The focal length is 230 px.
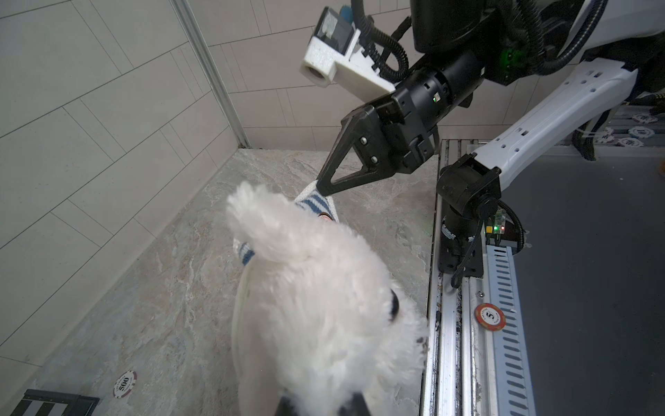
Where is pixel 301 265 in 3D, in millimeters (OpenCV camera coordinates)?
(-7, 14, 81)

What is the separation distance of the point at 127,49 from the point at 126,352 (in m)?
0.658

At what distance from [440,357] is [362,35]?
40.4cm

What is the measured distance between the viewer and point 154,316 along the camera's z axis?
1.656ft

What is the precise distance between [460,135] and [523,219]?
0.980 ft

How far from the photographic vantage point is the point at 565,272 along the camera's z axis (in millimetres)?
390

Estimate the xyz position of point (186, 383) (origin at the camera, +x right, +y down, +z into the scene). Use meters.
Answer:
(-0.234, 0.263, 0.403)

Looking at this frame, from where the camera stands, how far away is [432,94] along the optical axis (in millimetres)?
219

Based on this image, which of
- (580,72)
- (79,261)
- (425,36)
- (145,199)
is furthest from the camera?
(145,199)

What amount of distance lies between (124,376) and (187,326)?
126 millimetres

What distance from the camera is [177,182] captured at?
28.83 inches

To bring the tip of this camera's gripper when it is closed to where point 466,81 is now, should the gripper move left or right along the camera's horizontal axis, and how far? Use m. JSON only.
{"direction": "right", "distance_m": 0.144}

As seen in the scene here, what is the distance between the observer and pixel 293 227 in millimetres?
90

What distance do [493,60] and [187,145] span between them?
801 mm

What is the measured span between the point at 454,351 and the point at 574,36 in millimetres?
373

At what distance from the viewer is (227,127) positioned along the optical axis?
34.80 inches

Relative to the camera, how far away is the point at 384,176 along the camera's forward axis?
242mm

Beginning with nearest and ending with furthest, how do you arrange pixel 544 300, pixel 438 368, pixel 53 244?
pixel 438 368
pixel 544 300
pixel 53 244

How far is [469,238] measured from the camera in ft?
1.453

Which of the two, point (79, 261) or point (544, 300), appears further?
point (79, 261)

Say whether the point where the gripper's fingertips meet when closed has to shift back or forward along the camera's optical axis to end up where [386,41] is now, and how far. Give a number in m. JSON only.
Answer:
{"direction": "forward", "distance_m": 0.123}

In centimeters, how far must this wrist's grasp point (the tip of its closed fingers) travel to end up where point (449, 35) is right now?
25.1

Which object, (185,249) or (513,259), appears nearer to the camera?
(513,259)

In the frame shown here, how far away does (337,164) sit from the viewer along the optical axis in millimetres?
234

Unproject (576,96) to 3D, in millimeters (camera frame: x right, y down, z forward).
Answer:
(342, -157, 311)

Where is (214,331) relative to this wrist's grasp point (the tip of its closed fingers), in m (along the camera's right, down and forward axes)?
(-0.207, 0.150, 0.361)

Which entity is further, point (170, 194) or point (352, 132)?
point (170, 194)
